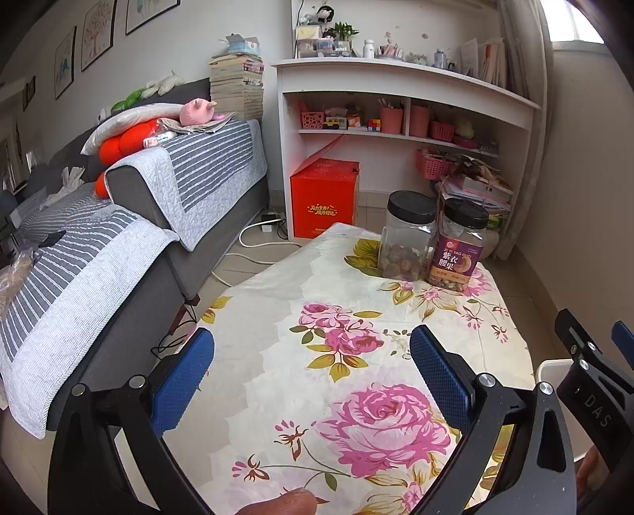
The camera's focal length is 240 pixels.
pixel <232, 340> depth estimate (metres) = 0.374
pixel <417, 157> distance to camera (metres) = 1.078
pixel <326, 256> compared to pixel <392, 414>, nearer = pixel <392, 414>
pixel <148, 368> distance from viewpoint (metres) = 0.518
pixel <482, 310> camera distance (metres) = 0.390
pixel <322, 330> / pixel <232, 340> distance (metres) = 0.151
